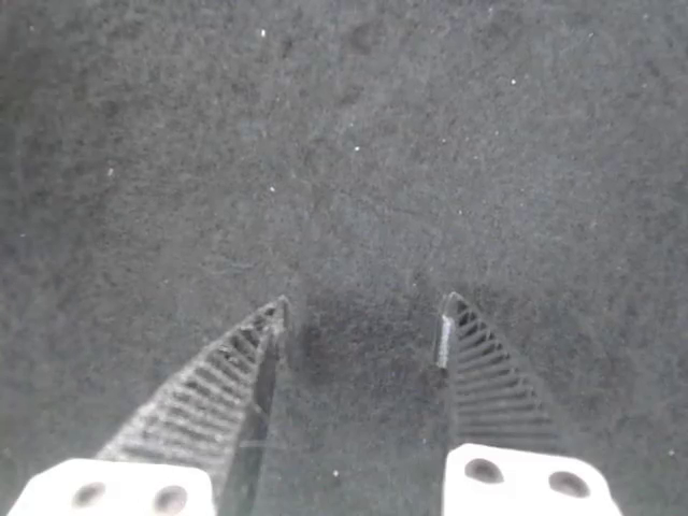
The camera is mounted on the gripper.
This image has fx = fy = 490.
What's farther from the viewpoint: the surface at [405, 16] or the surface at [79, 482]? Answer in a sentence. The surface at [405, 16] is further.
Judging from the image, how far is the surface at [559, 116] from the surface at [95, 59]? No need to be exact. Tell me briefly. Straight line: 12 centimetres.
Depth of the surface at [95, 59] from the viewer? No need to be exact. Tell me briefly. Maybe 13 centimetres.
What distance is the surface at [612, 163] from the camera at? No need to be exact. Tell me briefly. Approximately 12 centimetres.
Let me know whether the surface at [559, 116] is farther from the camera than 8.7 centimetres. Yes
